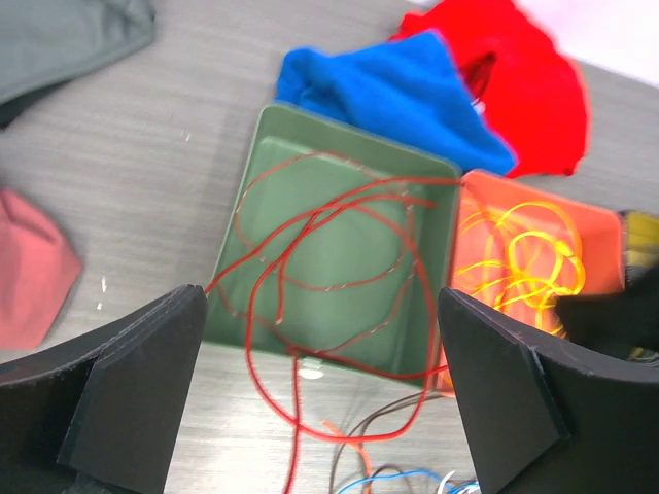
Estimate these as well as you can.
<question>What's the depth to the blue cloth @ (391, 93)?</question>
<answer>The camera is 358 mm from the blue cloth @ (391, 93).</answer>
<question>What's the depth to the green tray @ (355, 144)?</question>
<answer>The camera is 359 mm from the green tray @ (355, 144).</answer>
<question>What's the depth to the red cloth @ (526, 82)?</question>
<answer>The camera is 398 mm from the red cloth @ (526, 82).</answer>
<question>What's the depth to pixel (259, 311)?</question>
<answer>The camera is 349 mm from pixel (259, 311).</answer>
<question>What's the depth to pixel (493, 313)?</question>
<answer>The camera is 112 mm from pixel (493, 313).</answer>
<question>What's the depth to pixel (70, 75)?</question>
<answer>The camera is 333 mm from pixel (70, 75).</answer>
